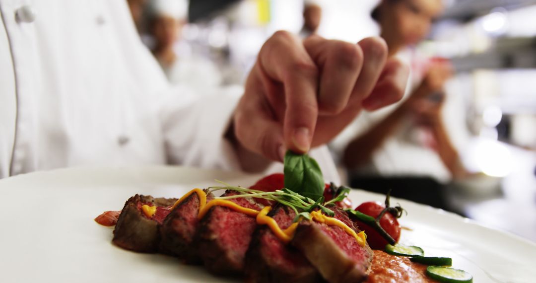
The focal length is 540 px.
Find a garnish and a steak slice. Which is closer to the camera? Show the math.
Garnish: pixel (280, 197), depth: about 32.0 cm
Steak slice: pixel (227, 236), depth: about 27.9 cm
Comparison: 27.9 < 32.0
Closer: steak slice
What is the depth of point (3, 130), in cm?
35.9
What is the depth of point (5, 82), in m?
0.360
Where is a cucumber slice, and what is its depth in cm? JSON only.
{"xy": [433, 260], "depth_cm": 31.4}
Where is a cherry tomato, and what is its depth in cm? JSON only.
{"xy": [383, 222], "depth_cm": 35.5}
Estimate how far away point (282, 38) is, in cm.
39.9
